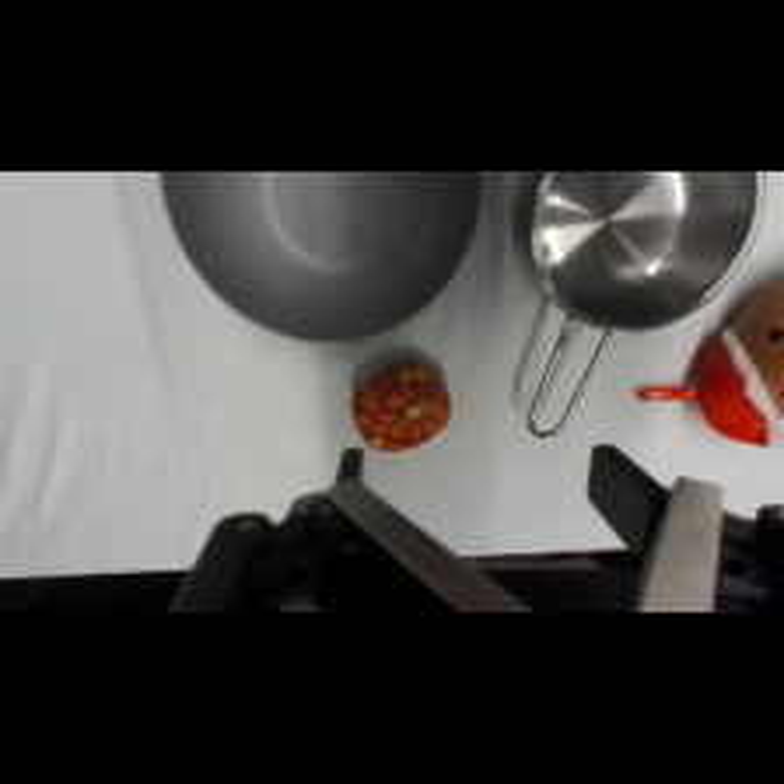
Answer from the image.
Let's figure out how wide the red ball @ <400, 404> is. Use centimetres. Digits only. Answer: 6.7
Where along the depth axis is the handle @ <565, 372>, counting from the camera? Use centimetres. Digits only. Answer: 33.3
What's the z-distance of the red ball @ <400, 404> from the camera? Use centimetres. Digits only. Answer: 29.2
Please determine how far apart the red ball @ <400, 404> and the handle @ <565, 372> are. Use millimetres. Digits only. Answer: 138
